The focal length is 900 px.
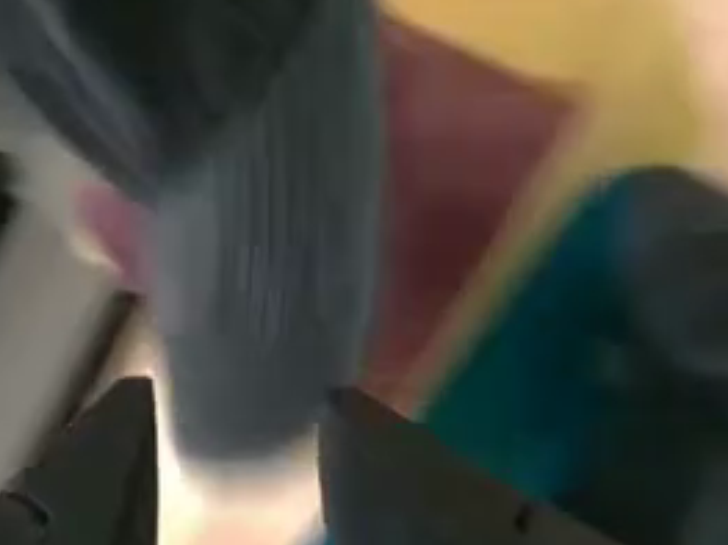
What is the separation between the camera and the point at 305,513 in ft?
1.217

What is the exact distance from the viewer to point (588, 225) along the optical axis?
0.916 feet

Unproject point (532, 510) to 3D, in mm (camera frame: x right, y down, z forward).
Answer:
(13, 20, 78)

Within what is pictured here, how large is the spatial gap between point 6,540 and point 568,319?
24.1cm

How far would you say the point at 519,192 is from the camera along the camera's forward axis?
0.308m

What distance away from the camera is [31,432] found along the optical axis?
6.480 feet

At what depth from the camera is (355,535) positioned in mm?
92

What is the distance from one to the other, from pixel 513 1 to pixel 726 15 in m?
0.082

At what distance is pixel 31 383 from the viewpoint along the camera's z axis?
6.824ft

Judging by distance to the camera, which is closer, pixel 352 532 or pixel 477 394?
pixel 352 532

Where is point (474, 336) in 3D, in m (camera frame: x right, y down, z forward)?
(0.031, 0.019, 0.282)

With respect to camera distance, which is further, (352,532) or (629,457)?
(629,457)

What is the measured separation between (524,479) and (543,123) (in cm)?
12.2

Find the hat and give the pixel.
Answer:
[173, 67]

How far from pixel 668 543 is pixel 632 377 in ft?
0.162

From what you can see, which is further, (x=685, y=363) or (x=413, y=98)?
(x=413, y=98)

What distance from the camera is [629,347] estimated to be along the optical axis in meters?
0.293

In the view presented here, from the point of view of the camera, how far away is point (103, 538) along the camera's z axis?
0.065 meters
